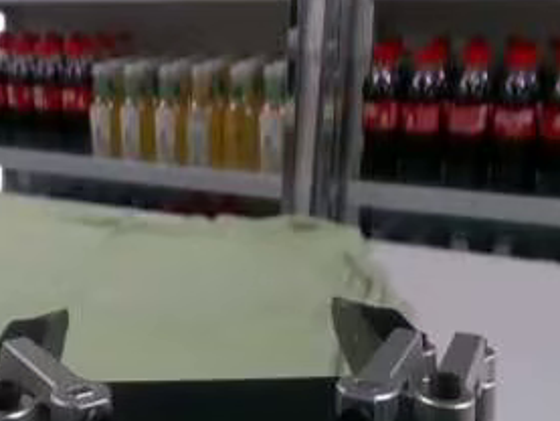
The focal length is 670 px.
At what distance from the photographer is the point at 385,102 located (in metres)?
0.779

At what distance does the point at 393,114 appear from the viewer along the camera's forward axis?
778 millimetres

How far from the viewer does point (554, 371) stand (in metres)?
0.355

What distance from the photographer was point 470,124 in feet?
2.516
